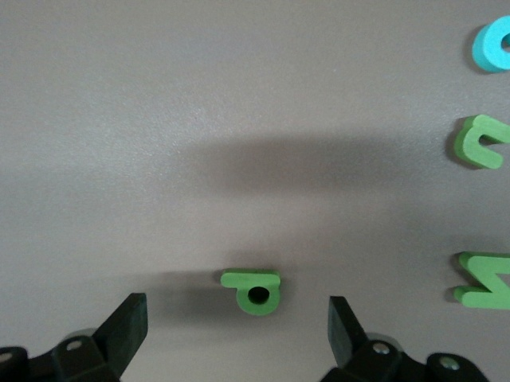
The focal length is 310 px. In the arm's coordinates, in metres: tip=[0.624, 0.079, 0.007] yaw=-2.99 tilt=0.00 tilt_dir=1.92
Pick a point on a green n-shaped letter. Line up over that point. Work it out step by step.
Green n-shaped letter: pixel (484, 266)
Spot straight below the gripper: (238, 306)
Error right in the picture ≈ 0.134 m
Error up in the picture ≈ 0.020 m
Picture right, in the arm's axes = (cos(yaw), sin(yaw)) = (cos(-2.99), sin(-2.99)) = (-0.989, -0.151)
Picture up, in the arm's axes = (-sin(yaw), cos(yaw)) = (0.151, -0.989)
Move = error right × picture right + error up × picture up = 0.134 × (-0.989, -0.151) + 0.020 × (0.151, -0.989) = (-0.130, -0.040) m
Goal = tip + move = (0.624, 0.079) + (-0.130, -0.040) = (0.494, 0.039) m
Length of the move = √((-0.130)² + (-0.040)²) = 0.136 m
Lined up before the move (within 0.02 m)? 0.136 ≥ 0.02, so no
